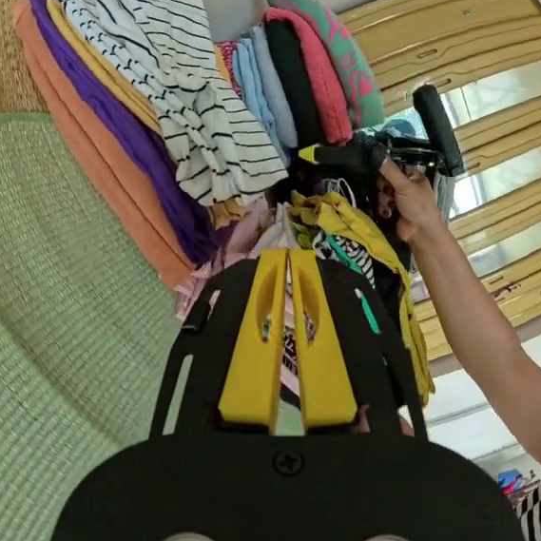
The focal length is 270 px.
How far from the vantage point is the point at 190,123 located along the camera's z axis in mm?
246

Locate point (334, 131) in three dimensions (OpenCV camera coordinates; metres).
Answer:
(0.159, -0.352, 0.617)

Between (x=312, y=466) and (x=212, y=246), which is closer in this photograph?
(x=312, y=466)

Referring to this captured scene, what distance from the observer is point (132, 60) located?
0.709 feet

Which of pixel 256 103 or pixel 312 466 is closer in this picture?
pixel 312 466

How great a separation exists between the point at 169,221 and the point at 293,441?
0.876 ft

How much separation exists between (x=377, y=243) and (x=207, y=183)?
262 millimetres

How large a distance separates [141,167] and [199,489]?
0.924 ft

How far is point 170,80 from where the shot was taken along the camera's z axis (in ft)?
0.76

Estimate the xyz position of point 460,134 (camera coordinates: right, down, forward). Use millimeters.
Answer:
(696, -499, 758)

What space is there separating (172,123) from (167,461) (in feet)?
0.93

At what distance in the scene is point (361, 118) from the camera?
23.46 inches

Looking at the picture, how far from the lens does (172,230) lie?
284 mm

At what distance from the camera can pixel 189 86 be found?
0.23 metres

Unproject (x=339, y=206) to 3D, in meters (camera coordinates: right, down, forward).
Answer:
(0.107, -0.098, 0.399)

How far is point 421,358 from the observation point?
0.43 m

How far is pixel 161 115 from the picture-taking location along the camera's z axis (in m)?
0.24

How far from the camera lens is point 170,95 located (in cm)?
23.8

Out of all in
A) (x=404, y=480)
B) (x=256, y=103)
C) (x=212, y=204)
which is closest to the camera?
(x=404, y=480)

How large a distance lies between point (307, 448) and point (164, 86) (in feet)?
1.06

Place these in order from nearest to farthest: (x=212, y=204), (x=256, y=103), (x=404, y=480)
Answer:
(x=404, y=480), (x=212, y=204), (x=256, y=103)

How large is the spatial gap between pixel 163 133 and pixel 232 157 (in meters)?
0.08
